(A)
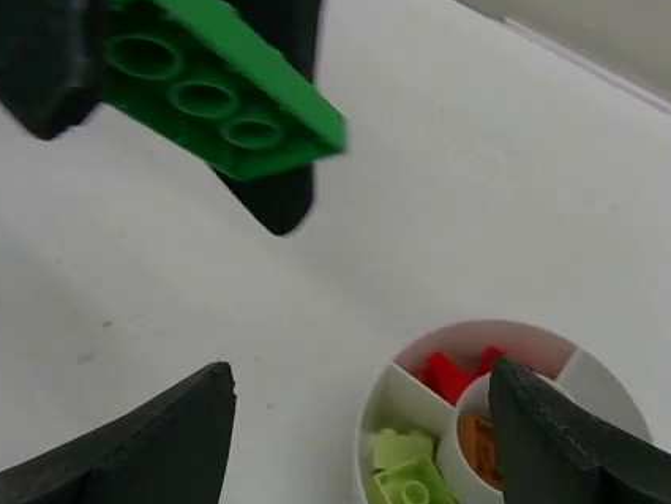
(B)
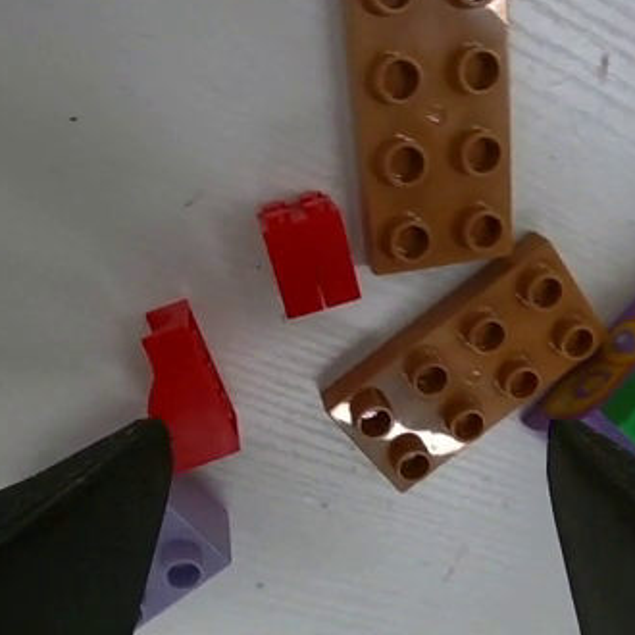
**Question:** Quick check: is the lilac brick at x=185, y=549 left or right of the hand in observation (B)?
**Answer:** left

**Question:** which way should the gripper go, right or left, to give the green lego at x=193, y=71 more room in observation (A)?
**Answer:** right

